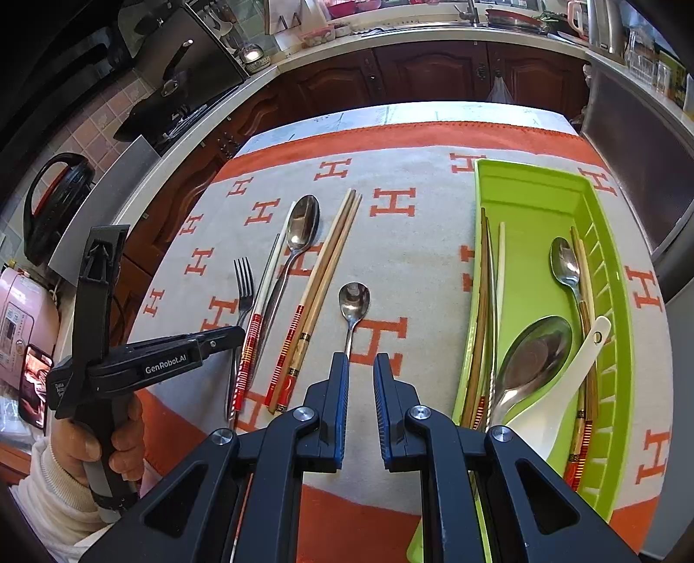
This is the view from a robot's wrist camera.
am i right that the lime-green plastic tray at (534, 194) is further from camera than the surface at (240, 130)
no
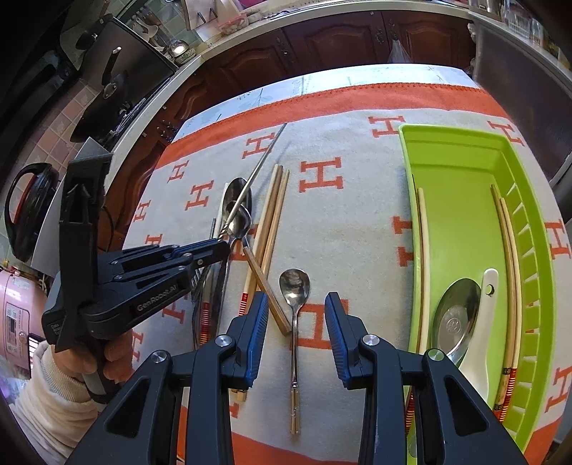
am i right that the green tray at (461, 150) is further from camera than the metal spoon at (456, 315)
yes
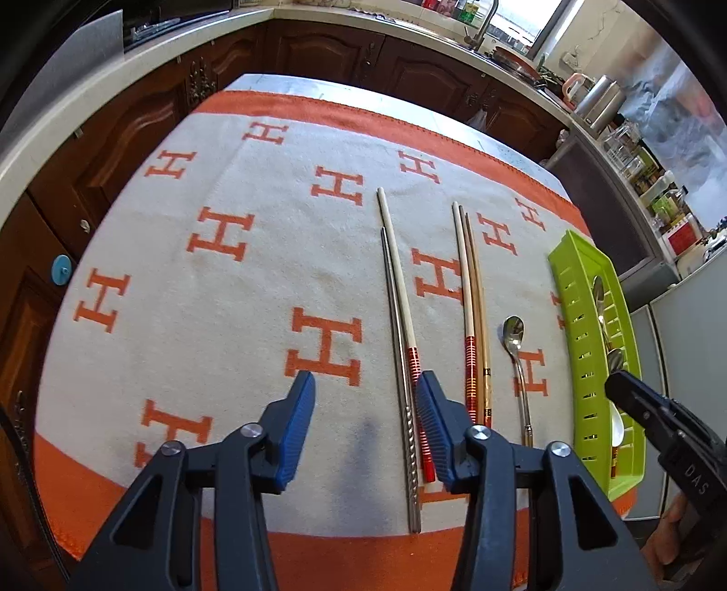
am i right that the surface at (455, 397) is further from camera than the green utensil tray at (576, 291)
no
